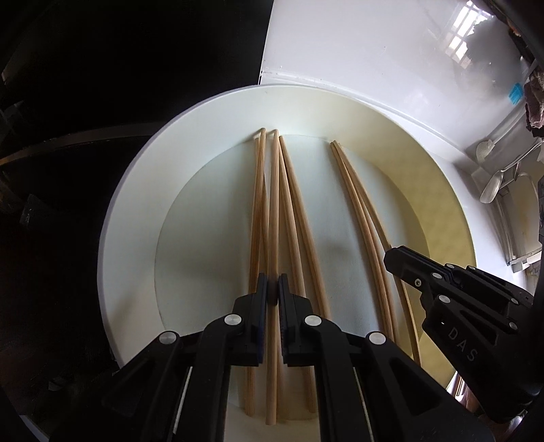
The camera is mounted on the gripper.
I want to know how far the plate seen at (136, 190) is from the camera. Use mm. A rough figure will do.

Close to 105 millimetres.

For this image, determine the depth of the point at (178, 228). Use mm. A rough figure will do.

146 millimetres.

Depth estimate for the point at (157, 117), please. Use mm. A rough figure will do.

Roughly 189 millimetres.

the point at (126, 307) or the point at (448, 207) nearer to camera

The point at (126, 307) is nearer the lens.

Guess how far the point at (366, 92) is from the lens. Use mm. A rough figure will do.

235 millimetres, roughly.

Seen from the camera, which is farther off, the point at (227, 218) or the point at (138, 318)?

I think the point at (227, 218).

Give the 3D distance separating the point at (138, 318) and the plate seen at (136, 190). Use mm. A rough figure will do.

My estimate is 75 millimetres.

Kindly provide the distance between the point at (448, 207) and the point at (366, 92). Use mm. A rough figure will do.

Straight line: 198 millimetres.

